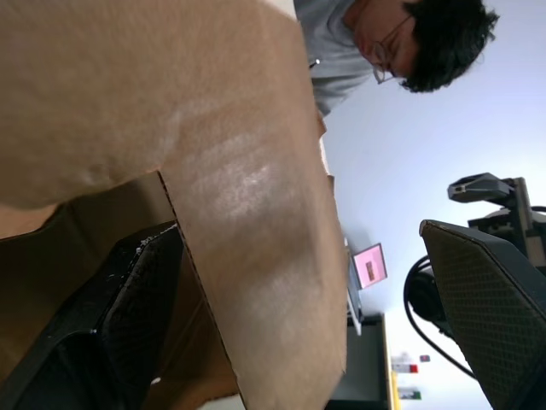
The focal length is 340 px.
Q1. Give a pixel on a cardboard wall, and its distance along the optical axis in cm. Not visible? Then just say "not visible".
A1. [246, 213], 8cm

